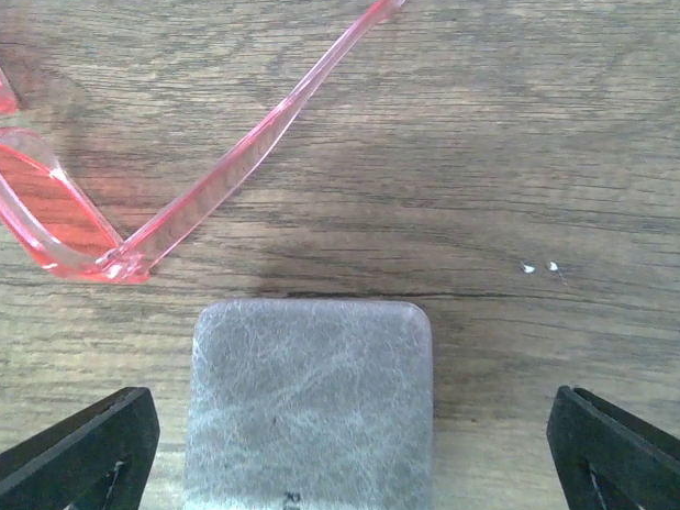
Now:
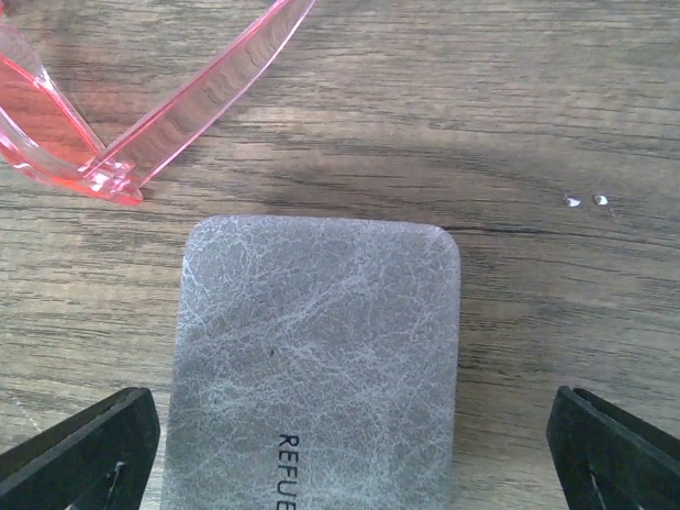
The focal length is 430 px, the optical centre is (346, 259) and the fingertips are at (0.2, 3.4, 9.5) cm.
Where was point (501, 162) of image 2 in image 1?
[465, 235]
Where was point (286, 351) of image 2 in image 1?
[286, 419]
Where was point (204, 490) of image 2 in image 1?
out of view
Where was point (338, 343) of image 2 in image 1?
[331, 411]
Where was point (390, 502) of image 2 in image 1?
out of view
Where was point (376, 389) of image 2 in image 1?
[365, 449]
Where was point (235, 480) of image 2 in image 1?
out of view
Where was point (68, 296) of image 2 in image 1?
[80, 365]
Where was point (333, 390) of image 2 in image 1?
[328, 452]
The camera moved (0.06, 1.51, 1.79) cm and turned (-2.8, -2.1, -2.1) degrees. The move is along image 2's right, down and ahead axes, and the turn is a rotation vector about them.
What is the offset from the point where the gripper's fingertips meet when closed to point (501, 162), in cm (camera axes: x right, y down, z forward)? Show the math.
In image 1: (465, 235)
Lens distortion: small
With the camera's turn undone = (465, 235) rotated by (2.8, 2.1, 2.1) degrees = (484, 218)
Parallax in y = 218 - 162 = 56 px
Pixels from centre = 218 - 259 = -41 px
Depth = (focal length * move down - pixels from centre * move ahead) / parallax = (430 * 1.51 - (-41) * 1.79) / 56 = (649.3 - (-73.39)) / 56 = 722.69 / 56 = 12.9 cm
Right of the camera = (x - centre x) * depth / focal length = (501 - 346) * 12.9 / 430 = 4.7 cm
Down from the camera = (y - centre y) * depth / focal length = (162 - 259) * 12.9 / 430 = -2.9 cm
Offset = (right, down, depth) - fingertips = (4.7, -2.9, 12.9) - (0.2, 3.4, 9.5) = (4.5, -6.3, 3.4) cm
Between the fingers? no
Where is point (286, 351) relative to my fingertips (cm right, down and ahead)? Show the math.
In image 1: (286, 419)
Lens distortion: small
With the camera's turn undone = (286, 419) rotated by (2.8, 2.1, 2.1) degrees = (298, 393)
Parallax in y = 393 - 351 = 42 px
Pixels from centre = 393 - 259 = 134 px
Depth = (focal length * move down - pixels from centre * move ahead) / parallax = (430 * 1.51 - 134 * 1.79) / 42 = (649.3 - 239.86) / 42 = 409.44 / 42 = 9.7 cm
Right of the camera = (x - centre x) * depth / focal length = (286 - 346) * 9.7 / 430 = -1.4 cm
Down from the camera = (y - centre y) * depth / focal length = (351 - 259) * 9.7 / 430 = 2.1 cm
Offset = (right, down, depth) - fingertips = (-1.4, 2.1, 9.7) - (0.2, 3.4, 9.5) = (-1.6, -1.3, 0.2) cm
Between the fingers? maybe
